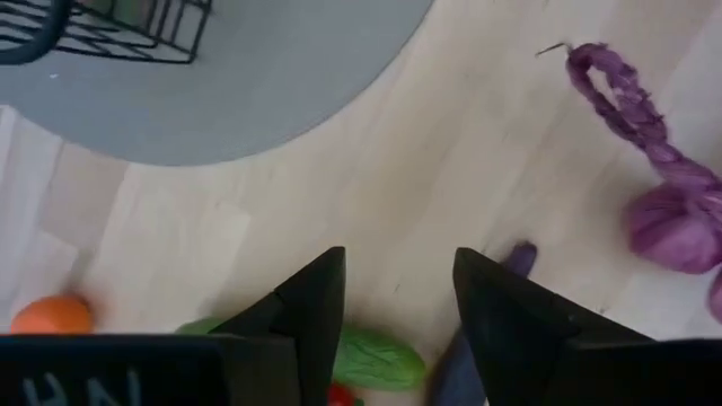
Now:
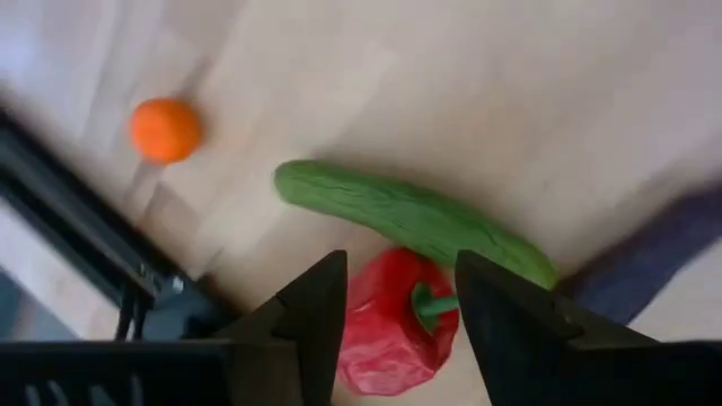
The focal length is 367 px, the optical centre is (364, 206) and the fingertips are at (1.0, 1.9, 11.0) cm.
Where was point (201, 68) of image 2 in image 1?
[82, 260]
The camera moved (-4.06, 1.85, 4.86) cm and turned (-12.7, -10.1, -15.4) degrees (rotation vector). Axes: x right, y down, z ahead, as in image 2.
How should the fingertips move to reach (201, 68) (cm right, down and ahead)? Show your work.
In image 1: (82, 260)
Lens distortion: small
With the camera's turn undone = (82, 260) rotated by (12.7, 10.1, 15.4) degrees = (177, 116)
Parallax in y = 116 - 68 = 48 px
Pixels from centre = 116 - 206 = -90 px
Depth = (focal length · move down - pixels from centre · move ahead) / parallax = (367 · 1.85 - (-90) · 4.86) / 48 = (678.95 - (-437.4)) / 48 = 1116.35 / 48 = 23.3 cm
Right of the camera ≈ -10.5 cm
Down from the camera ≈ -8.9 cm
From the fingertips = (right, down, depth) - fingertips = (-10.5, -8.9, 23.3) - (1.0, 1.9, 11.0) = (-11.5, -10.8, 12.3) cm
Between the fingers? no
